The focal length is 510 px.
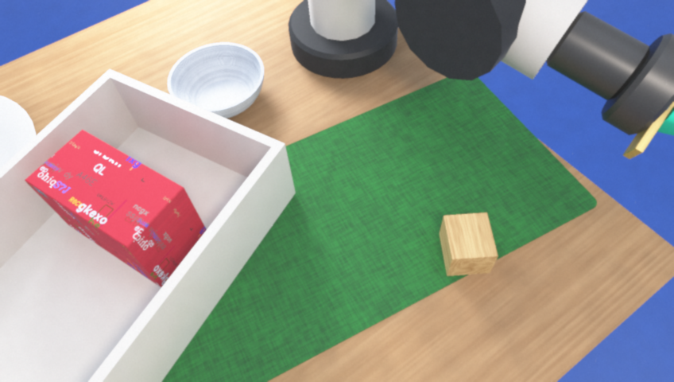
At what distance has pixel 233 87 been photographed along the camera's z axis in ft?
1.861

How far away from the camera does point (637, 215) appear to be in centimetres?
129.9

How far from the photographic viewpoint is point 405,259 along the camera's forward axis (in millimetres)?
445

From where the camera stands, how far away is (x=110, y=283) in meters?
0.443

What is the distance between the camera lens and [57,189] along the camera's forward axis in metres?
0.407

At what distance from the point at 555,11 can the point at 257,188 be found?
256 mm

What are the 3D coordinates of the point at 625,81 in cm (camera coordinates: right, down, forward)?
(20.3, -7.7, 35.9)

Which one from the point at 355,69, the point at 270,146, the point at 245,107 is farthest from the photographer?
the point at 355,69

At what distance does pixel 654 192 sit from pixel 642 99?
3.834 ft

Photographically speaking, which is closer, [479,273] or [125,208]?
[125,208]

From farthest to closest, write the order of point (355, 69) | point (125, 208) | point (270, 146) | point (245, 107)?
point (355, 69) > point (245, 107) > point (270, 146) > point (125, 208)

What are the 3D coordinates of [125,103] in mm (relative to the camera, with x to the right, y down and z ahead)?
(-211, -87, 511)

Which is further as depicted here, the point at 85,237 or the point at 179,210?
the point at 85,237

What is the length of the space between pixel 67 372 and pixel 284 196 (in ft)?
0.738

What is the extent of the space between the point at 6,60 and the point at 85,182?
1693 millimetres

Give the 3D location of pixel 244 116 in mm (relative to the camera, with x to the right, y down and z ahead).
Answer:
(-99, -80, 548)

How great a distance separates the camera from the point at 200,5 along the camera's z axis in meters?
0.658

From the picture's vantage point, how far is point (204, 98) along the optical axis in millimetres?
560

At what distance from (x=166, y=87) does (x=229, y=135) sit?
176 mm

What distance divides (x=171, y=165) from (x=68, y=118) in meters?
0.100

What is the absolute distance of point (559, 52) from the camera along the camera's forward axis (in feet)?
1.221

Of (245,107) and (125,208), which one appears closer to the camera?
(125,208)

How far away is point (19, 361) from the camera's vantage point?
1.342 feet
